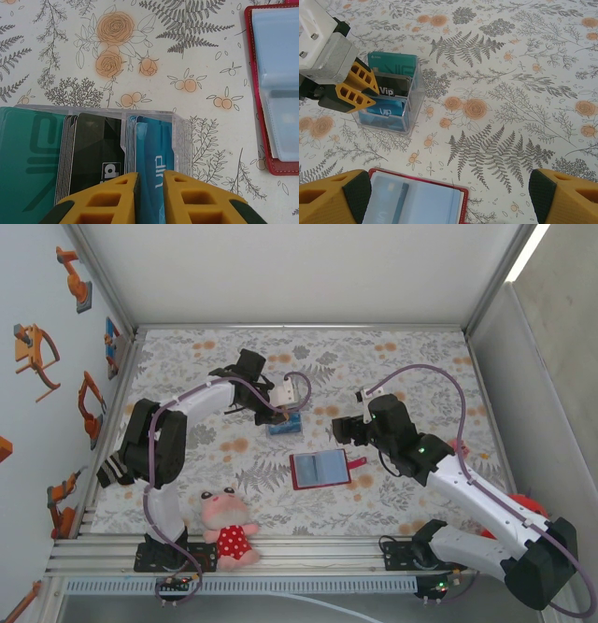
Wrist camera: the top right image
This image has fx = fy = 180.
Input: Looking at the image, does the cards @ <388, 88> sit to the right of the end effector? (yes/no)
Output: no
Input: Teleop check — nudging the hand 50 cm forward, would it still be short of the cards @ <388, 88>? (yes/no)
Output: no
